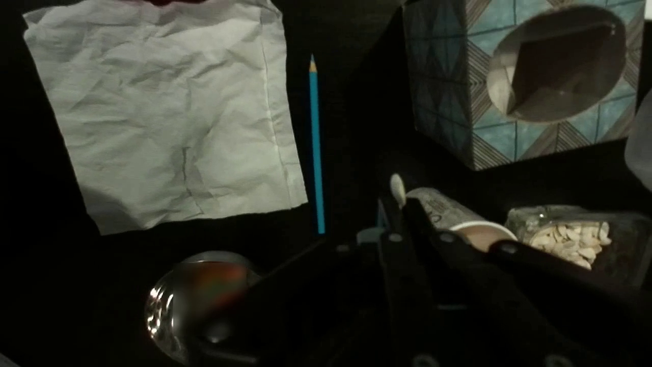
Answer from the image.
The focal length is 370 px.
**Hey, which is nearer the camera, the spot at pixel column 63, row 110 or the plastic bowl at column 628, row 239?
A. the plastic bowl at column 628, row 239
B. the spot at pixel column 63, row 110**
B. the spot at pixel column 63, row 110

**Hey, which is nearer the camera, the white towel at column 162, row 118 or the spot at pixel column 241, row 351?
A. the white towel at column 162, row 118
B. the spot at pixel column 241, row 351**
B. the spot at pixel column 241, row 351

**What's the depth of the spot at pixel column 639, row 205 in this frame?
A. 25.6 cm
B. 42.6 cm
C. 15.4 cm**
B. 42.6 cm

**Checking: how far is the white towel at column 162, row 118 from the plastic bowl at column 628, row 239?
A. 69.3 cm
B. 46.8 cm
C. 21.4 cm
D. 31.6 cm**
B. 46.8 cm

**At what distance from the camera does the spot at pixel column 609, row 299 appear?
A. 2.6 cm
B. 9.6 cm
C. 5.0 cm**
B. 9.6 cm

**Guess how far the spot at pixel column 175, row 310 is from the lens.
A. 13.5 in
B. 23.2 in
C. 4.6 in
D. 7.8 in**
A. 13.5 in

